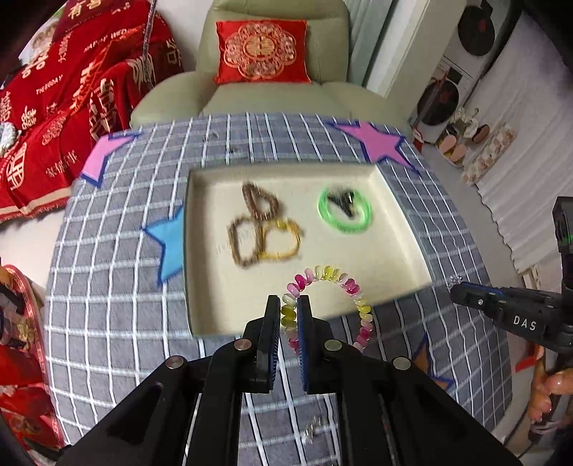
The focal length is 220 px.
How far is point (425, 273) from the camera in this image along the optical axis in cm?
25.6

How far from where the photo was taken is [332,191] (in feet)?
1.010

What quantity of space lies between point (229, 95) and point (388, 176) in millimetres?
632

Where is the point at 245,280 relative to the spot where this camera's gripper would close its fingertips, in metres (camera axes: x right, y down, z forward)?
(-0.047, 0.004, 0.103)

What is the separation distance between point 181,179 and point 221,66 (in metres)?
0.771

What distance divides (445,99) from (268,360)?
213.7 cm

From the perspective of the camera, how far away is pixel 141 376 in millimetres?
162

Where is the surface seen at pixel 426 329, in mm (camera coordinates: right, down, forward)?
(186, 114, 242)

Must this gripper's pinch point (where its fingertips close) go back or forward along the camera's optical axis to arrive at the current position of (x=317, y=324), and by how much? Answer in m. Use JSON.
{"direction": "back", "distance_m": 0.034}

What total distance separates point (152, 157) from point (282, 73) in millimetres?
737

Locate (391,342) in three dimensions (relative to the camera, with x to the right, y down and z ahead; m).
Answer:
(0.124, 0.117, 0.228)

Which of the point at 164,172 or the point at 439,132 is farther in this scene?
the point at 439,132

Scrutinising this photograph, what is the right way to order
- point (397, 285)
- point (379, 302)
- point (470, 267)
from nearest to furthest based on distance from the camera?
point (379, 302)
point (397, 285)
point (470, 267)

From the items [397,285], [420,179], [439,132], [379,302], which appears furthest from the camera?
[439,132]

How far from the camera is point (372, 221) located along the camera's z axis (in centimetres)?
30.8

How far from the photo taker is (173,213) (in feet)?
0.855

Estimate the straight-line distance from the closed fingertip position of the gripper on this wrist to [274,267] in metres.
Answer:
0.118

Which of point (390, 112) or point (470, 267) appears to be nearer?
point (470, 267)

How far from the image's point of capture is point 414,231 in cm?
27.9

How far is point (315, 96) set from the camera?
2.304 feet

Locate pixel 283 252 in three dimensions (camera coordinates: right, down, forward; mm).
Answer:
(-7, 8, 258)

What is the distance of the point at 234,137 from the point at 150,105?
1.423 ft

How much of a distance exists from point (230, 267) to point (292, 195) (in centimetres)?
13.3

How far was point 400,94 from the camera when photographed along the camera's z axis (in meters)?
0.906

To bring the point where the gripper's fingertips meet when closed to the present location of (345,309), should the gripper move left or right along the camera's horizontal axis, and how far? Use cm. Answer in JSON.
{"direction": "right", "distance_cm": 6.4}

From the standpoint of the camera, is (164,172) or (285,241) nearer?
(285,241)

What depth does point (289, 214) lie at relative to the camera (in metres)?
0.286
